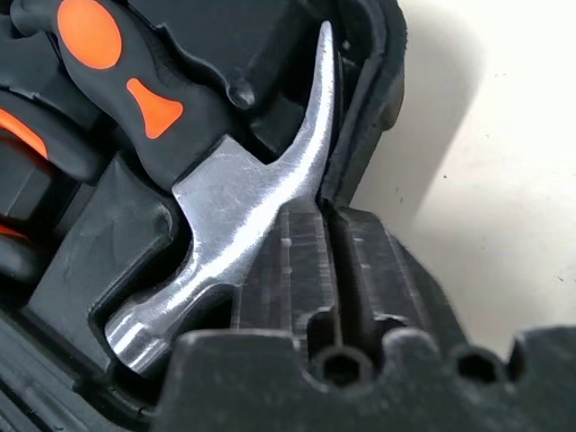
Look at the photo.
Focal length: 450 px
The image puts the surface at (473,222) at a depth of 11.7 cm.
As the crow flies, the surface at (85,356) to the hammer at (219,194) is 5.7 cm.
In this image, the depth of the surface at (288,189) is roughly 11.0 cm.
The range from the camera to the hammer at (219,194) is 11.7 cm.
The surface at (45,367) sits 11.9 cm from the camera.
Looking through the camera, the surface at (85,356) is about 12.2 cm away.
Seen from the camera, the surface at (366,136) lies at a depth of 11.2 cm.
